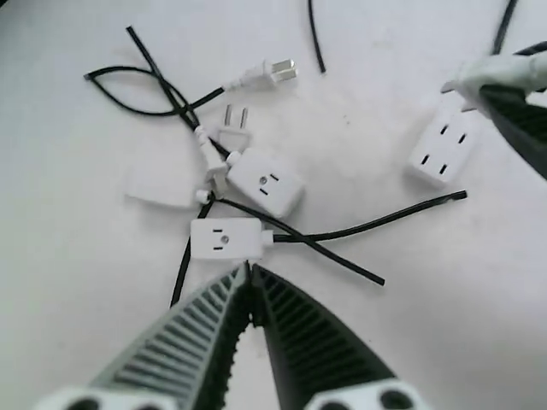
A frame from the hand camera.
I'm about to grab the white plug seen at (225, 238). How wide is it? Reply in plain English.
Around 2.7cm, I'd say.
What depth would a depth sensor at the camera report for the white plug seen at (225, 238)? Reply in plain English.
About 24.8cm from the camera.
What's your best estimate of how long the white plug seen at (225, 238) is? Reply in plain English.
Roughly 5.3cm.
